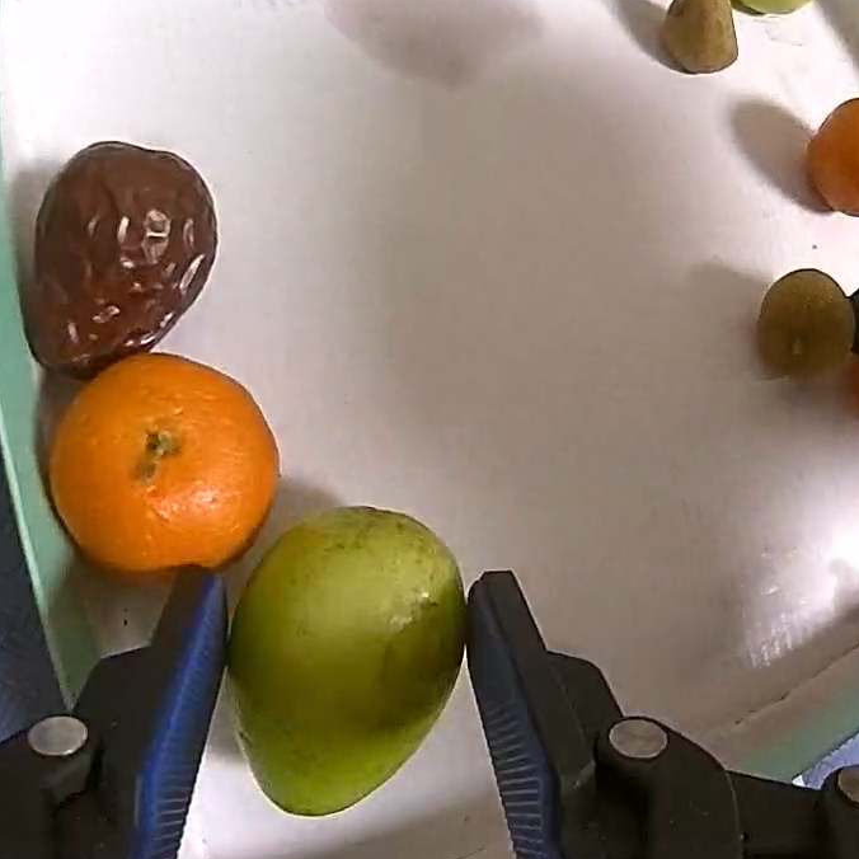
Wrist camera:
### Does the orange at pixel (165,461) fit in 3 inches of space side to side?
yep

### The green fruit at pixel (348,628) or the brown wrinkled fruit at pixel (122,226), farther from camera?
the brown wrinkled fruit

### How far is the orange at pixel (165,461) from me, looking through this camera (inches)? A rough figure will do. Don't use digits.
five inches

